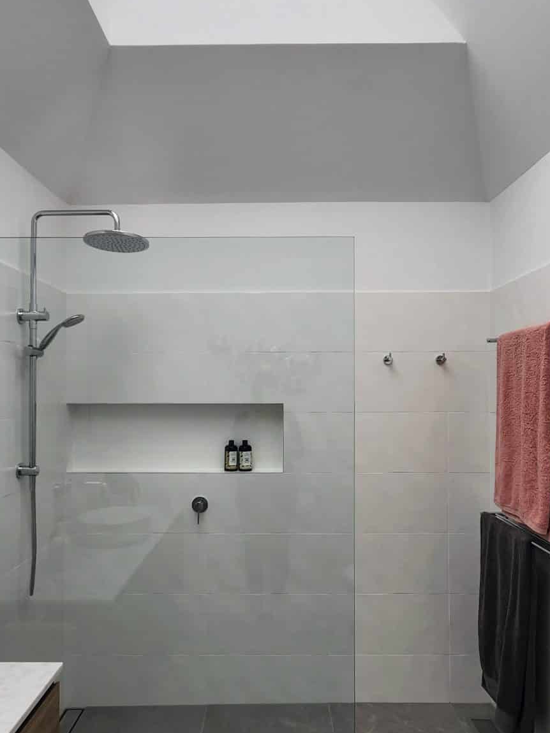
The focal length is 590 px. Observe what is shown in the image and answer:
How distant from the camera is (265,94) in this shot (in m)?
2.32

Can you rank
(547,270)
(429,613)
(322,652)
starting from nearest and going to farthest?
(322,652) < (547,270) < (429,613)

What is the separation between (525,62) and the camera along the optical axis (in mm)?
1931

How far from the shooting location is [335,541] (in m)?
1.75

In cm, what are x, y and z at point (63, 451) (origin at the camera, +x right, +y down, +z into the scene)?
(-64, 26, 178)

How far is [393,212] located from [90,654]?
6.99ft

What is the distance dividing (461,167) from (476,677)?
2237 millimetres

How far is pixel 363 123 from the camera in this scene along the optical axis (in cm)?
242

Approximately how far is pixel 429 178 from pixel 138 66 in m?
1.28

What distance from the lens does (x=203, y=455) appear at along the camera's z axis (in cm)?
178

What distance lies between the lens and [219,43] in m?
2.14

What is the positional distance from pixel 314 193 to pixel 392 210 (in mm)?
361

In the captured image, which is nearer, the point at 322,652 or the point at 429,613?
the point at 322,652

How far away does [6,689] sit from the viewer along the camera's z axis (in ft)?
4.39

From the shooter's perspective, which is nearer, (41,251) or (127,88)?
(41,251)

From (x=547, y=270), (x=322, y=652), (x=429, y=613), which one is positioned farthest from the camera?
(x=429, y=613)

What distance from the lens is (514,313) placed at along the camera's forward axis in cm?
242

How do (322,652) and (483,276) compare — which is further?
(483,276)

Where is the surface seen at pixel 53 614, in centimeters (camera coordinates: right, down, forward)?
(-68, 76, 180)

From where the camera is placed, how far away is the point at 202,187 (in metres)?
2.63

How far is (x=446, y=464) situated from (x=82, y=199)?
2009mm

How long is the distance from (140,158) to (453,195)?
139cm

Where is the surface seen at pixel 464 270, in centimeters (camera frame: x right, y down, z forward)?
(86, -43, 271)
